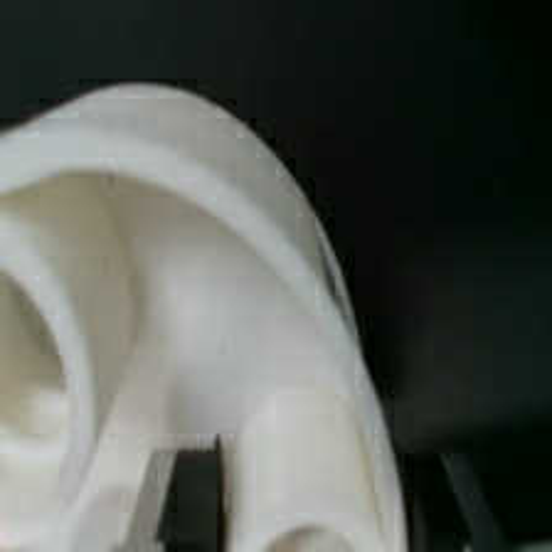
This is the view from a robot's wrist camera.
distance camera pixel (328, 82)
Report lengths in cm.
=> 8.7
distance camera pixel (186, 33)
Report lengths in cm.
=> 8.4
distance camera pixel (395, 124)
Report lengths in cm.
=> 8.9
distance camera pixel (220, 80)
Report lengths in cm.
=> 8.6
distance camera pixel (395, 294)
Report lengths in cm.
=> 9.7
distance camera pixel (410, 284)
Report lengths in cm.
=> 9.6
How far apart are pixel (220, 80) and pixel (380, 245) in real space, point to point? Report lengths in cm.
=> 4.3
